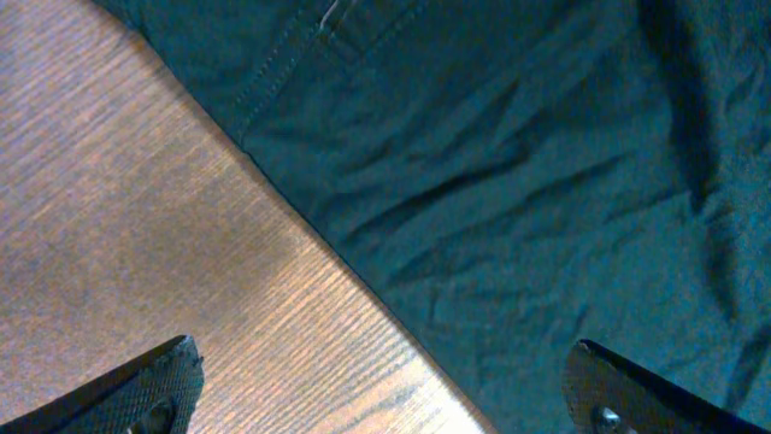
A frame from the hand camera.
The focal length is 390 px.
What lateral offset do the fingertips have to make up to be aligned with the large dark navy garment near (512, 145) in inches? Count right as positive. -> +2.7
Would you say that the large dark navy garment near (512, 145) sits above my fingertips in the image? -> yes
